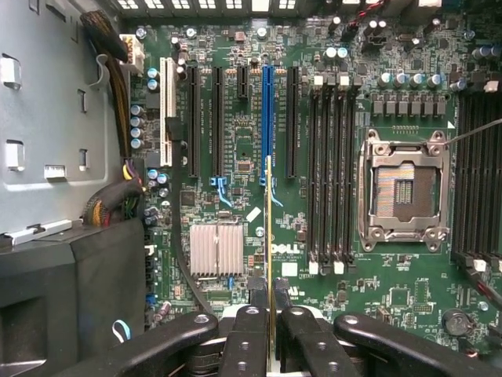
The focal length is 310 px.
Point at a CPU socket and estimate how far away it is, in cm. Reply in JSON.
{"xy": [403, 174], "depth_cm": 25.9}
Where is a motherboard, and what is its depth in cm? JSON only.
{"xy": [386, 210], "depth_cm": 26.1}
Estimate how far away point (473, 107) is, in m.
0.254
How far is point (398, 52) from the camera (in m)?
0.255
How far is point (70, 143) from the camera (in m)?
0.191
